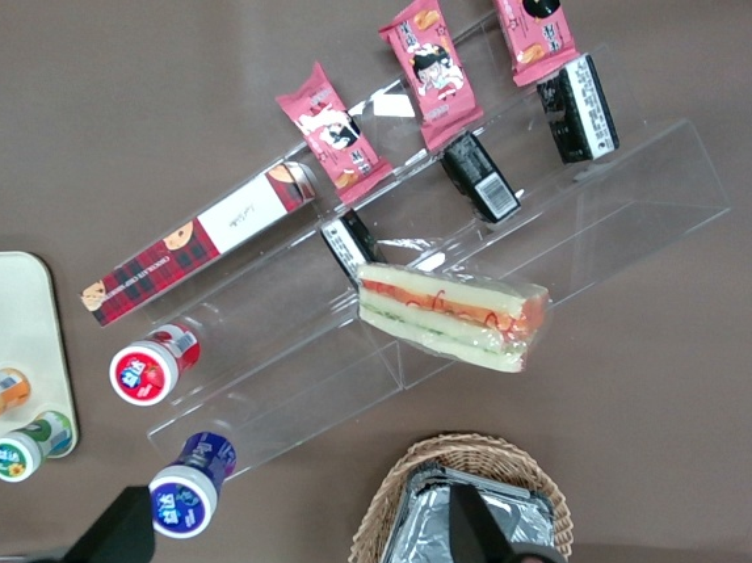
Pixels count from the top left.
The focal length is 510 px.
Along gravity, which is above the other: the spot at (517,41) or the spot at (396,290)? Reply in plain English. The spot at (396,290) is higher.
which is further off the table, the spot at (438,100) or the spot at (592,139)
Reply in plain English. It's the spot at (592,139).
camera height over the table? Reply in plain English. It's 564 millimetres up.
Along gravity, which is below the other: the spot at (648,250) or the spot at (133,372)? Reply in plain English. The spot at (648,250) is lower.
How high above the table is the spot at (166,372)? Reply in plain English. It's 170 millimetres up.
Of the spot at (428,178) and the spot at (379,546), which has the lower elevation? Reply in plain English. The spot at (428,178) is lower.
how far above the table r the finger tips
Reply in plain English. I'd estimate 427 millimetres.
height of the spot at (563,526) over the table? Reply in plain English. It's 74 millimetres up.
